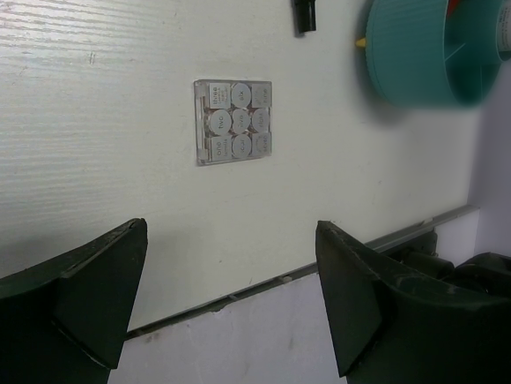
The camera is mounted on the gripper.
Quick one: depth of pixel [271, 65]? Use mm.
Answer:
307 millimeters
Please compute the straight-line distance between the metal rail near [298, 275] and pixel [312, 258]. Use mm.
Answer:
27 millimeters
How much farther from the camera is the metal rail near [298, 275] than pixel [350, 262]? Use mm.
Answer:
282 millimeters
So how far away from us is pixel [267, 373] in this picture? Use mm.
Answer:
377 millimeters
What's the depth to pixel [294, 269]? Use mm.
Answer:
379 millimeters
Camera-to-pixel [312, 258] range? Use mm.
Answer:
396 millimeters
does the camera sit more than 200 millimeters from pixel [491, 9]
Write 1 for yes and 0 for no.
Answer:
1
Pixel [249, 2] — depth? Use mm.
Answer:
280 millimeters
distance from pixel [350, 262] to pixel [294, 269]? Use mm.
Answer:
286 millimeters
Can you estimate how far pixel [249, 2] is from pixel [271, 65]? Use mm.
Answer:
53 millimeters
